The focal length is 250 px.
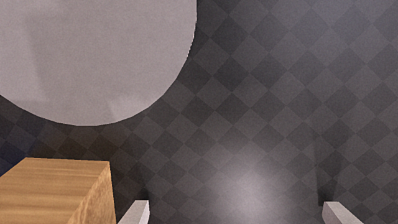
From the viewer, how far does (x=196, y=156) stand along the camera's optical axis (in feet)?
0.340

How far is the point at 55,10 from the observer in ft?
0.267

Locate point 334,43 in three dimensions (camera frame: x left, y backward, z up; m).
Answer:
(-0.046, -0.086, 0.023)

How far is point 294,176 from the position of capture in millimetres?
105

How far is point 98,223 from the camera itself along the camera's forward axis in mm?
97

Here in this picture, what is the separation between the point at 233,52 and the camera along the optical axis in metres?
0.088

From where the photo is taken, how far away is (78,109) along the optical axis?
9.3 centimetres

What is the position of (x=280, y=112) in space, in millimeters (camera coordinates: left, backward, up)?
(-31, -95, 0)

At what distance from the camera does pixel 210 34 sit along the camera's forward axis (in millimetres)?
86

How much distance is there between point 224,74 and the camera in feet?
0.298

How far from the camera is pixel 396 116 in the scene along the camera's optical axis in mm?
94
